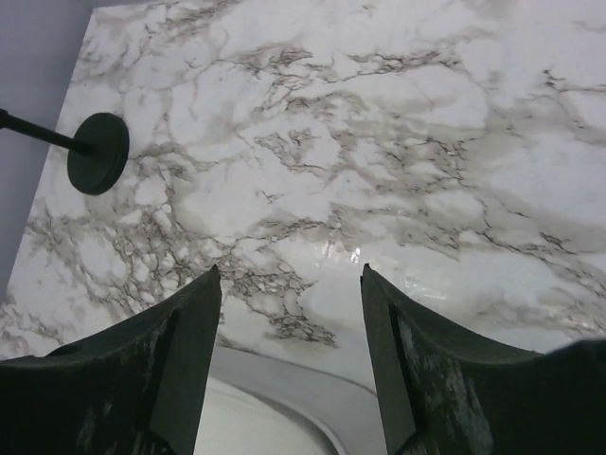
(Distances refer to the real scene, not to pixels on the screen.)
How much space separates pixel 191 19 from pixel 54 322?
17.47 inches

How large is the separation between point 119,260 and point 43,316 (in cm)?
17.5

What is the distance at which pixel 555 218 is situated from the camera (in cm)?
25.2

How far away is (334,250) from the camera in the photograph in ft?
1.066

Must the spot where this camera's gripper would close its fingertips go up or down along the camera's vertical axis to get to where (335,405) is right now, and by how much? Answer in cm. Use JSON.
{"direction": "down", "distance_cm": 9.4}

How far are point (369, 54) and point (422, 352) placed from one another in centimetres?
32.6

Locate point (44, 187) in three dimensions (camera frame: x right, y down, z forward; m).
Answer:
(-0.403, -0.065, 0.569)

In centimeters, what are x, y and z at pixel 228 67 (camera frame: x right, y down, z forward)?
(-8.7, -18.4, 42.1)

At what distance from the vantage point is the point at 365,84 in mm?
336

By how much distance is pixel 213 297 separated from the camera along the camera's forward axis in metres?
0.134

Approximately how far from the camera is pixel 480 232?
0.273 meters

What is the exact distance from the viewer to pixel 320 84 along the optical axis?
0.359 metres

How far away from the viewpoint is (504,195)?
10.58 inches

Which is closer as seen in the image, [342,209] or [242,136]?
[342,209]

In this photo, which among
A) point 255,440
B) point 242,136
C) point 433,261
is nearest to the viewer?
point 255,440

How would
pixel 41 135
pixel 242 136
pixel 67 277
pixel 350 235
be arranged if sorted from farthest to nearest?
pixel 67 277
pixel 41 135
pixel 242 136
pixel 350 235

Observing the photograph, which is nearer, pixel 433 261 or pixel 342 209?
pixel 433 261

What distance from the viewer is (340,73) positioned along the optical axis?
0.350m

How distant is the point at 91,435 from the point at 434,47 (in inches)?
13.55

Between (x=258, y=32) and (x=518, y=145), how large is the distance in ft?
0.964

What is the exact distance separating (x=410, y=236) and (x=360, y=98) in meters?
0.135

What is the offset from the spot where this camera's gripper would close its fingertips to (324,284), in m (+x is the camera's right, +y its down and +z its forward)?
(0.022, 0.028, 0.175)

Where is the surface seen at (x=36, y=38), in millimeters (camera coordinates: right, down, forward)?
(-408, -290, 558)

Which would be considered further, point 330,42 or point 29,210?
point 29,210

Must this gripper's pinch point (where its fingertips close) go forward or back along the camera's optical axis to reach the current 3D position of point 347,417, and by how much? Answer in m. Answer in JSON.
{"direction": "forward", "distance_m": 0.080}

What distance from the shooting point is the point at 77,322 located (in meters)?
0.481

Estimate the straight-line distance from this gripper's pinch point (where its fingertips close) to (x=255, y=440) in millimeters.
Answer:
139
